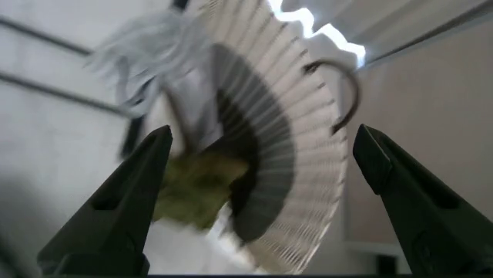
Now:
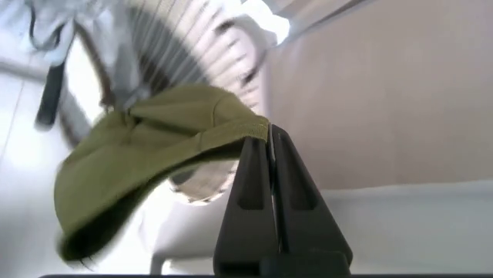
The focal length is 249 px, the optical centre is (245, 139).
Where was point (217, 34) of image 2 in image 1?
[303, 72]
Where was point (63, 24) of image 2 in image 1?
[149, 81]
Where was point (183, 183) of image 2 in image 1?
[254, 241]
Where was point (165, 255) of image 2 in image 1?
out of view
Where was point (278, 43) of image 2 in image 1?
[358, 67]
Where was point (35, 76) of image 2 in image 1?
[122, 110]
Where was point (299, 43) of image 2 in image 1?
[384, 68]
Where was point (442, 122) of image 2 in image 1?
out of view
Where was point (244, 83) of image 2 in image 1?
[334, 128]
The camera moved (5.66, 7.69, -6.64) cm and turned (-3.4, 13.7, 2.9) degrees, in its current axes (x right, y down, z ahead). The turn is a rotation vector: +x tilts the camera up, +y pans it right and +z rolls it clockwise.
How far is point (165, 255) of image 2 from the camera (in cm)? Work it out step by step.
Match in image 1: out of view, so can't triangulate
Depth by eye ~ 82.2 cm
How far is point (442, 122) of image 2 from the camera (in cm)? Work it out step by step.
Match in image 1: out of view, so can't triangulate
Depth by eye ~ 81.2 cm
